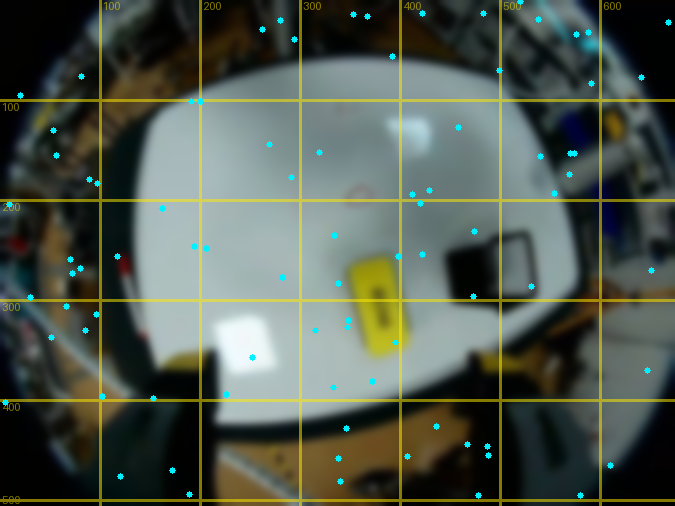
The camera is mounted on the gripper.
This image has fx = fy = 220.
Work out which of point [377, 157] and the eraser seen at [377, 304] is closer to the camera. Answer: The eraser seen at [377, 304]
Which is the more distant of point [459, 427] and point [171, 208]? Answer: Point [459, 427]
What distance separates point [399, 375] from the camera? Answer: 25.7 centimetres
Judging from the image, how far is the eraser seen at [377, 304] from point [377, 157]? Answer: 19.7 centimetres
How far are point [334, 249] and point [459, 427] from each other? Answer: 159.0 centimetres
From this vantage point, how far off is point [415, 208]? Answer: 28.3 centimetres
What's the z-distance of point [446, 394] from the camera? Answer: 26.5 centimetres
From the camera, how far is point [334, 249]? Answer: 26.8 centimetres
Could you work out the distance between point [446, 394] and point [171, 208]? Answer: 50.1 centimetres
